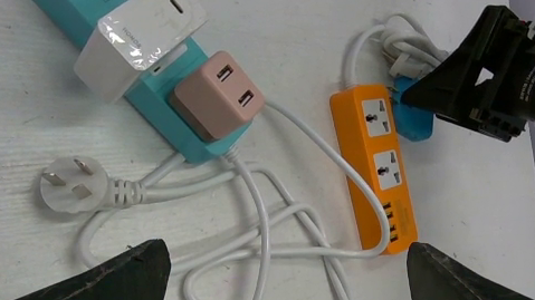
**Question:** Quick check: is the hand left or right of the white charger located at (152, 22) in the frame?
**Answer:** right

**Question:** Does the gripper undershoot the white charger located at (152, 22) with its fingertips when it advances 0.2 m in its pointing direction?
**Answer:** no

